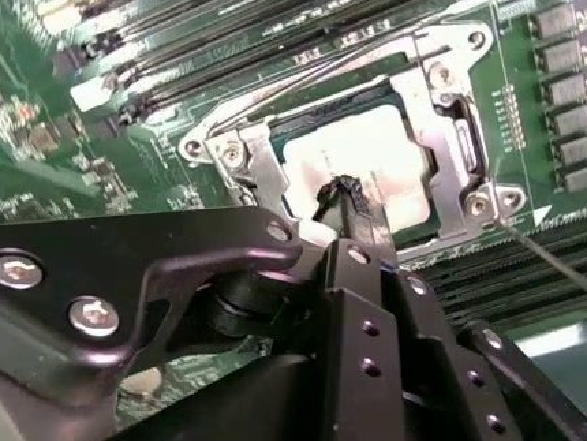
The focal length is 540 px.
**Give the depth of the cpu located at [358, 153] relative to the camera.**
17 cm

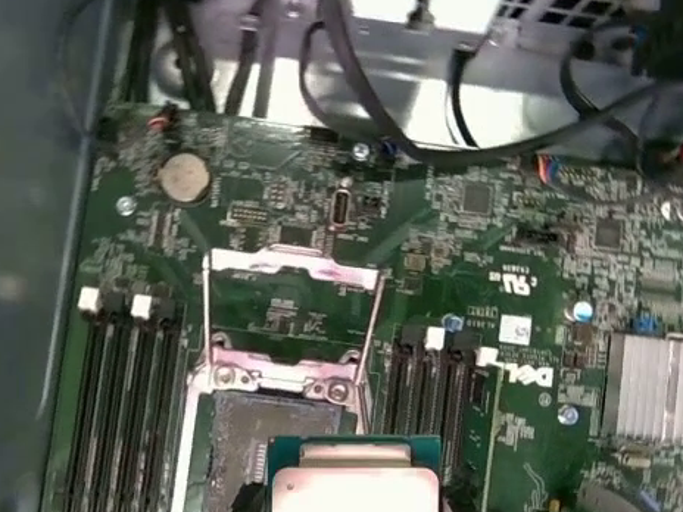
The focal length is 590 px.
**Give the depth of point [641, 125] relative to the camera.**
25 cm

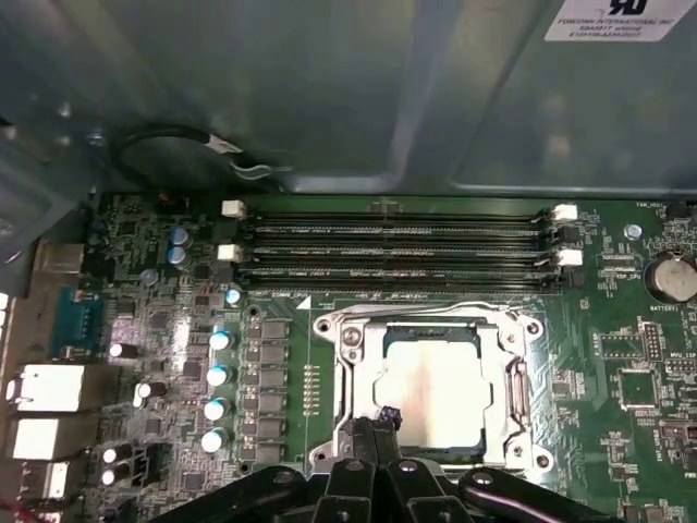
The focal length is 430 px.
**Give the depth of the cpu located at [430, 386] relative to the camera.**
18 cm

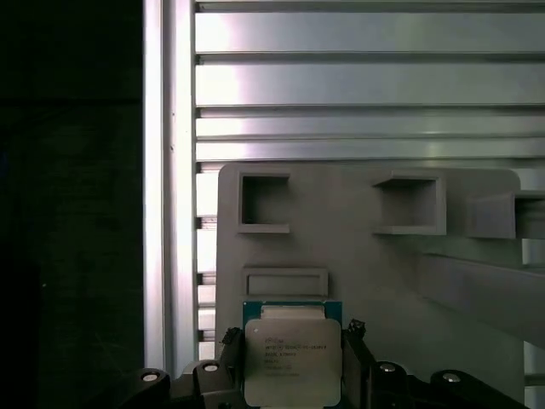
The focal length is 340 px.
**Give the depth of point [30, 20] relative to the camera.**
109 cm

